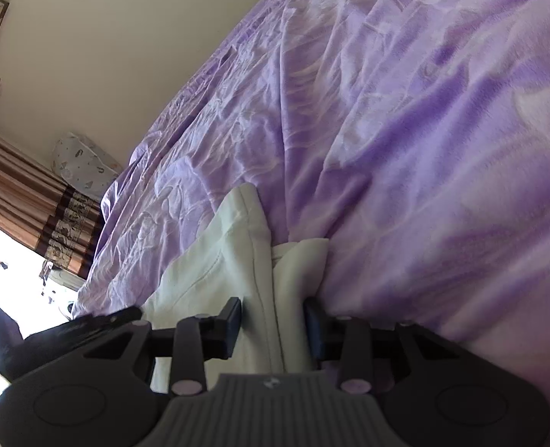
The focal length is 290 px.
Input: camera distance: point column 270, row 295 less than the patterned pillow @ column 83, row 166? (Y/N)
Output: Y.
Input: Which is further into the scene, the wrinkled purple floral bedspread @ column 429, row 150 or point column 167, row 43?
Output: Point column 167, row 43 is the farther one.
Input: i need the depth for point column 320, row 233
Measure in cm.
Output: Roughly 16.2cm from the viewpoint.
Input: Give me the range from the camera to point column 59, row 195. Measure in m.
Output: Maybe 1.590m.
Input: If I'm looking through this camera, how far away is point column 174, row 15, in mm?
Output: Approximately 1285mm.
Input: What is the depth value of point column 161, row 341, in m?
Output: 0.085m or so.
